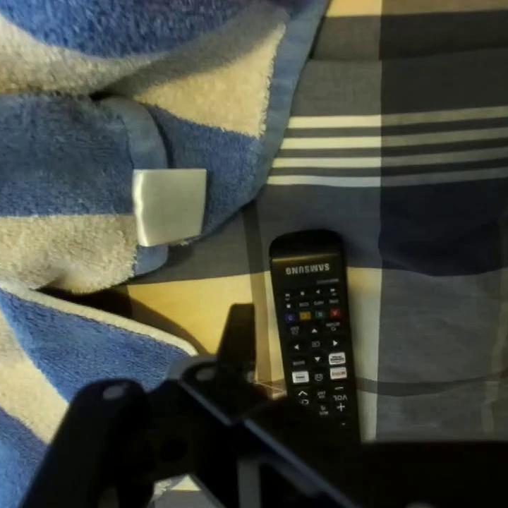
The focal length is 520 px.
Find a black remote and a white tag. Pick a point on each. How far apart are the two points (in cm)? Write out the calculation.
Black remote: at (305, 251), depth ≈ 29.0 cm
White tag: at (168, 189), depth ≈ 23.8 cm
Gap in the image plane ≈ 7.0 cm
Depth gap = 29.0 − 23.8 = 5.2 cm
Straight-line distance = √(gap in the image plane² + depth gap²) = √(7.0² + 5.2²) = 8.7 cm
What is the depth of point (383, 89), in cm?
25.5
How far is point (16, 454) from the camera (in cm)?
32.0
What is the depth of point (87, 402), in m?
0.10
